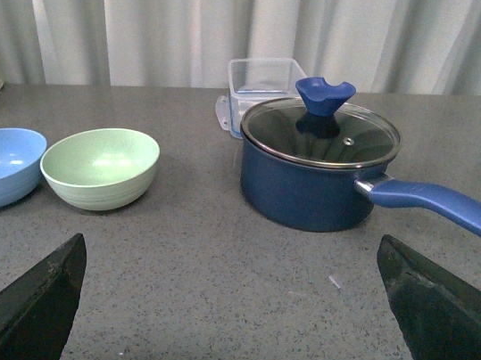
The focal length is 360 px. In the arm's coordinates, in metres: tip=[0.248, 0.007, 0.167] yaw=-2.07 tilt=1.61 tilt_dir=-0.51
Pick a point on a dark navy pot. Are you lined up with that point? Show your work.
Dark navy pot: at (316, 177)
Going straight down, the gripper lands: below the image
Offset right in the image: about 0.104 m
Offset up in the image: about 0.213 m
Image right, in the arm's axes = (cos(yaw), sin(yaw)) = (cos(-2.07), sin(-2.07)) = (-0.479, -0.878)
Image up, in the arm's axes = (-sin(yaw), cos(yaw)) = (0.878, -0.479)
Move = offset right * image right + offset up * image up = 0.104 * (-0.479, -0.878) + 0.213 * (0.878, -0.479) = (0.137, -0.193) m
Target = tip + move = (0.248, 0.007) + (0.137, -0.193) = (0.385, -0.186) m
Distance to move = sqrt(0.137^2 + (-0.193)^2) = 0.237 m
Lined up (within 0.02 m)? 0.237 >= 0.02, so no
